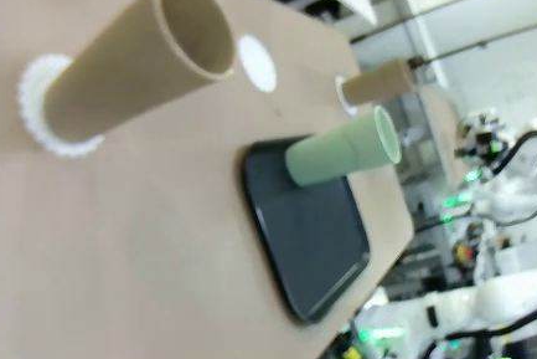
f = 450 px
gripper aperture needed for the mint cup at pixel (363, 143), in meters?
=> approx. 0.069 m
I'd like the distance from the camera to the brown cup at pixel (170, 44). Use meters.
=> approx. 0.257 m
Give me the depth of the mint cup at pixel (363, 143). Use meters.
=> approx. 0.627 m
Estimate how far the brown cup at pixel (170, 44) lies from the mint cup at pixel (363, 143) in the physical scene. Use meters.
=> approx. 0.399 m
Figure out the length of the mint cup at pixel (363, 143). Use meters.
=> approx. 0.176 m
